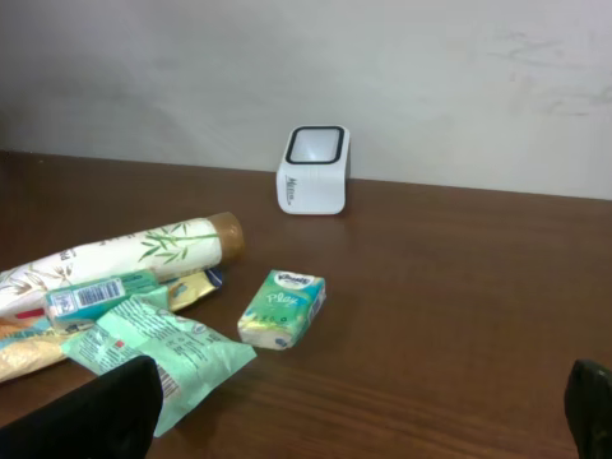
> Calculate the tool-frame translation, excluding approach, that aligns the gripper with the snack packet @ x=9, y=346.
26.3 centimeters left, then 13.6 centimeters down
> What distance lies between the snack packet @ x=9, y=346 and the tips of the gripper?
34.0 centimeters
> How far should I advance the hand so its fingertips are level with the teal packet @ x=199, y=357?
15.5 centimeters
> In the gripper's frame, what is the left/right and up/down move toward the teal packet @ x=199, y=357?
11.5 centimeters left, then 13.3 centimeters down
